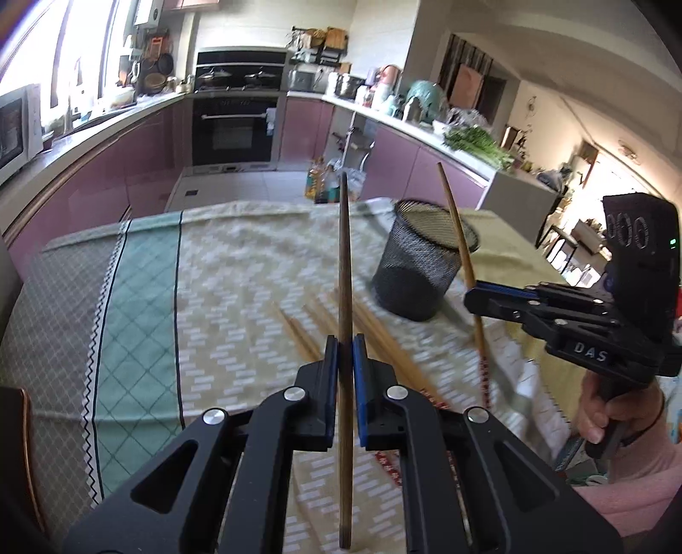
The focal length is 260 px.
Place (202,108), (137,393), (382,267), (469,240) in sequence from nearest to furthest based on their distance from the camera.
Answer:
1. (137,393)
2. (469,240)
3. (382,267)
4. (202,108)

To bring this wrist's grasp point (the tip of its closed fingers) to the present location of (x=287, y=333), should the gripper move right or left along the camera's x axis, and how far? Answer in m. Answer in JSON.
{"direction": "left", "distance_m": 0.049}

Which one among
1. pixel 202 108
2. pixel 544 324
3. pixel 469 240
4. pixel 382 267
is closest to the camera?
pixel 544 324

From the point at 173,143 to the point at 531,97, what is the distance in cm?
542.3

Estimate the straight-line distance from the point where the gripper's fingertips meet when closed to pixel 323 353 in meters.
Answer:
0.095

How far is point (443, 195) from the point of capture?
0.955 meters

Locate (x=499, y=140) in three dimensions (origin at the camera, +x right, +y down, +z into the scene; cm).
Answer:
(82.5, -70.9, 107.0)

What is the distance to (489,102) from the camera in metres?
3.131

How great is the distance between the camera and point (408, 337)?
0.249 metres

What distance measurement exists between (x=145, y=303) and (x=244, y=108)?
2.268 metres

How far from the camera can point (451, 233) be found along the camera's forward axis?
0.265 meters

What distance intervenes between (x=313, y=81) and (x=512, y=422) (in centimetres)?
266.8

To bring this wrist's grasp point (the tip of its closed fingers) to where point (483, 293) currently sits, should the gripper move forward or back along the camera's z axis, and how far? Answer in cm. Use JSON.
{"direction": "forward", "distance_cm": 2.6}

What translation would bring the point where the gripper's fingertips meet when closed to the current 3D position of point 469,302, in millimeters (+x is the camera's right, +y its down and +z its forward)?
(86, -16, 32)

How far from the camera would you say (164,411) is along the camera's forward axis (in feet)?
0.464

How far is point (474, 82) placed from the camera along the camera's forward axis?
2.693 metres

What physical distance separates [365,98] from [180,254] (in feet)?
6.393

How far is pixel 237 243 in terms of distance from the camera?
29.9cm

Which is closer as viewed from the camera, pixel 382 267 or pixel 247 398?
pixel 247 398

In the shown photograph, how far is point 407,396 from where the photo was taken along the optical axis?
0.078 m

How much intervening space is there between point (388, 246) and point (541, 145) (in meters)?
5.899

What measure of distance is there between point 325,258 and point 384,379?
23.1 cm

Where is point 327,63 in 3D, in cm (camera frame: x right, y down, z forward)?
(-16.5, -226.9, 212.8)

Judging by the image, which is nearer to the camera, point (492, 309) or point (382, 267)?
point (492, 309)

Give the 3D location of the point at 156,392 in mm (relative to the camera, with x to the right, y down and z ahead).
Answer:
(-144, 90, 150)

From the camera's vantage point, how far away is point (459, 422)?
70mm

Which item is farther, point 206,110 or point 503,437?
point 206,110
